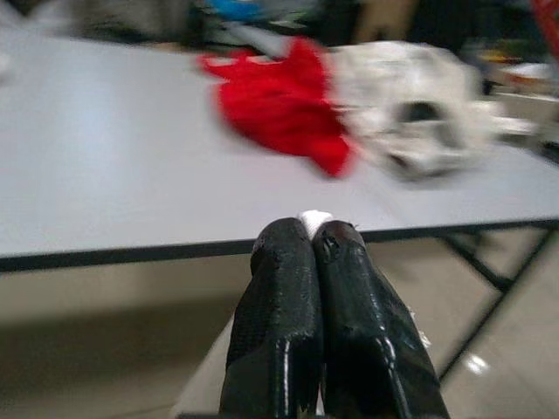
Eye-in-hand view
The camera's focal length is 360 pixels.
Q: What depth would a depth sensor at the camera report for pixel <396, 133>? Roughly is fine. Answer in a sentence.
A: Pixel <396, 133> lies at roughly 49 centimetres from the camera.
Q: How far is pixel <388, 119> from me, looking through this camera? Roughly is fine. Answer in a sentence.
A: Pixel <388, 119> lies at roughly 51 centimetres from the camera.
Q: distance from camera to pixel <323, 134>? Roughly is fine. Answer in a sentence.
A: From the viewpoint of this photo, pixel <323, 134> is 47 centimetres away.
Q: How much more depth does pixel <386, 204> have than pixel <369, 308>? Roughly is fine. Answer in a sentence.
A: Along the optical axis, pixel <386, 204> is offset behind pixel <369, 308> by 34 centimetres.
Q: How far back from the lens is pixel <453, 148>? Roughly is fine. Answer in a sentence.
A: The range from the camera to pixel <453, 148> is 51 centimetres.
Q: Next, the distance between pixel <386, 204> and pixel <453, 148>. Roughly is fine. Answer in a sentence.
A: The distance from pixel <386, 204> to pixel <453, 148> is 19 centimetres.
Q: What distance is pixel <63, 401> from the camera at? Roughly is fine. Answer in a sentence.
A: Looking through the camera, pixel <63, 401> is about 82 centimetres away.
